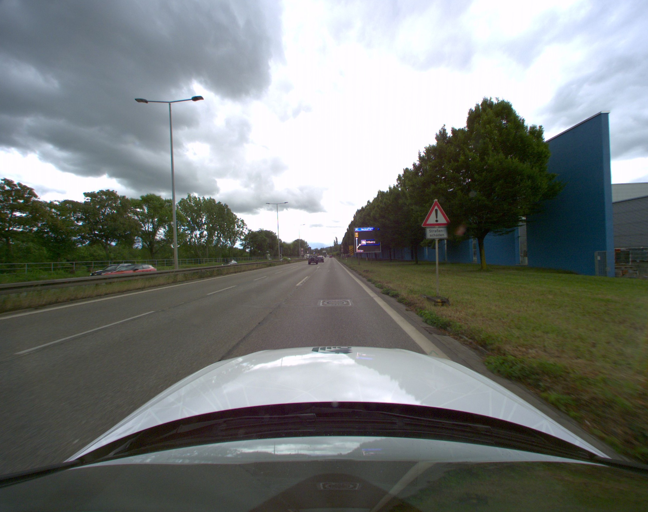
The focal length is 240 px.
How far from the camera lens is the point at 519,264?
64.0 ft

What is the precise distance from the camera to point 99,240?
3365 centimetres

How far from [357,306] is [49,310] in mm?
9067

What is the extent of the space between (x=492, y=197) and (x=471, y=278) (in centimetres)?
481

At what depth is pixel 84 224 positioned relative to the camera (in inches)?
1293

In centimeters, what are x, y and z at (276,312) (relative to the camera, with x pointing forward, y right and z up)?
(664, -142, -156)

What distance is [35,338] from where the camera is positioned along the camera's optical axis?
15.3 feet

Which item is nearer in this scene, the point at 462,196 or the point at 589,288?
the point at 589,288

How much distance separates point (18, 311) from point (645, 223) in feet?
121

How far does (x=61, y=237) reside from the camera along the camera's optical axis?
97.4ft

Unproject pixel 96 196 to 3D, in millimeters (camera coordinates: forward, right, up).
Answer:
(32968, -31544, 7791)

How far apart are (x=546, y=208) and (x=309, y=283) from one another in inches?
682

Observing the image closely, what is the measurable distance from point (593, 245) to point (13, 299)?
2583cm

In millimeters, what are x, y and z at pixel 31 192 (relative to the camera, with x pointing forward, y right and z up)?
(25420, -31183, 6440)

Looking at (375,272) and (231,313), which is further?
(375,272)

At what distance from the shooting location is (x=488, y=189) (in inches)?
534

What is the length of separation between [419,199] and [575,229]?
9.33 metres

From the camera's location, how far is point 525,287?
27.0 ft

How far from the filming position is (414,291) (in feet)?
27.9

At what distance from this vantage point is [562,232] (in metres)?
15.8

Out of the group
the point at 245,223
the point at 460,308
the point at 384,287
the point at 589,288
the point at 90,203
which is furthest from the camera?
the point at 245,223

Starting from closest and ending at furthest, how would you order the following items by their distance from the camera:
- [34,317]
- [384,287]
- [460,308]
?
[460,308] < [34,317] < [384,287]

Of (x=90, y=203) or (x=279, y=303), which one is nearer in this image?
(x=279, y=303)
